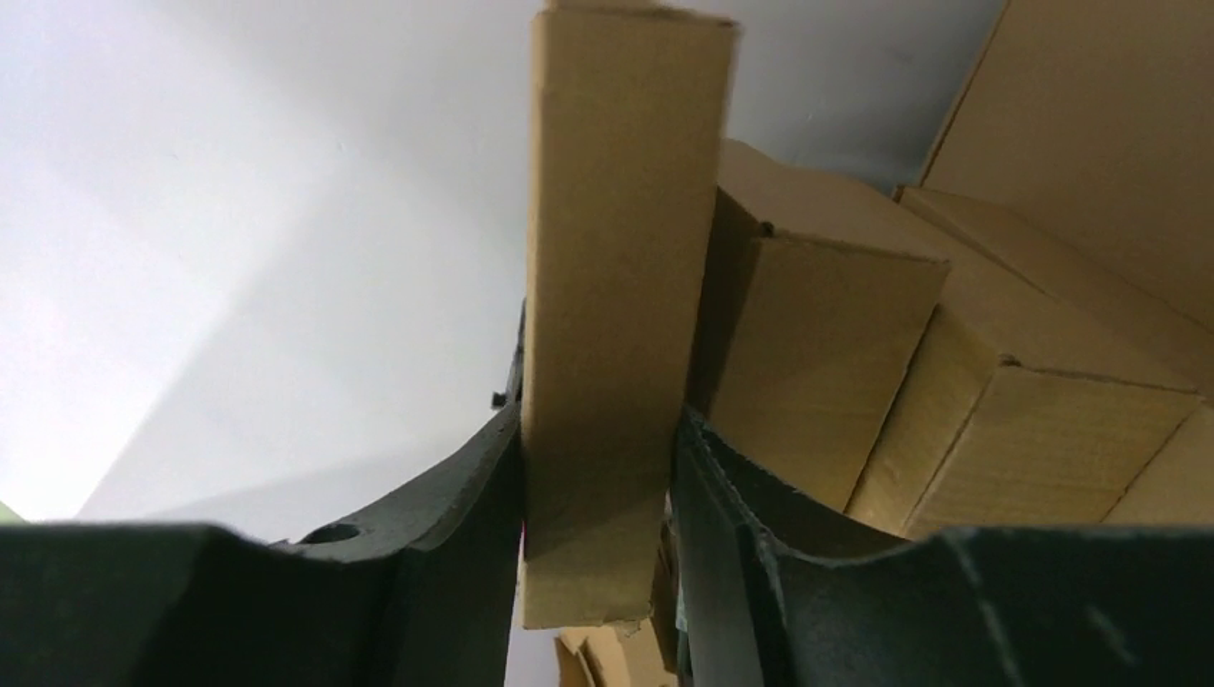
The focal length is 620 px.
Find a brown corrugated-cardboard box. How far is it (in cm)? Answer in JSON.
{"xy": [630, 70], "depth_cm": 9.2}
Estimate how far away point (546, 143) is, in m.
0.10
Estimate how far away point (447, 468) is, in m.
0.10
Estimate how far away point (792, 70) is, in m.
0.37
